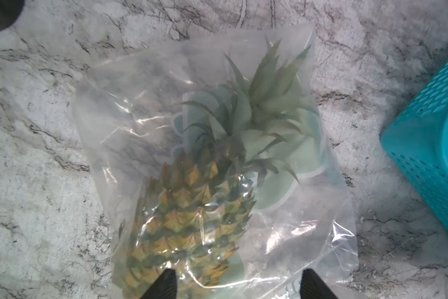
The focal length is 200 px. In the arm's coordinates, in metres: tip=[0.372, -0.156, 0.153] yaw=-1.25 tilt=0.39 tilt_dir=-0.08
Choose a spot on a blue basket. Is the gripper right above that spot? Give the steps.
Blue basket: pixel (446, 141)
Where the gripper would land: (216, 197)
Offset right in the image ≈ 0.166 m
Offset up in the image ≈ 0.061 m
Image right, in the arm's axes = (cos(yaw), sin(yaw)) = (cos(-1.25), sin(-1.25)) = (0.315, -0.949)
Image up, in the arm's axes = (-sin(yaw), cos(yaw)) = (0.949, 0.315)
Move = offset right · image right + offset up · image up = 0.166 · (0.315, -0.949) + 0.061 · (0.949, 0.315) = (0.110, -0.138) m
Target = tip + move = (0.372, -0.156) + (0.110, -0.138) = (0.482, -0.294) m
Length of the move = √(0.110² + (-0.138)²) = 0.176 m
Lined up (within 0.02 m)? 0.176 ≥ 0.02, so no
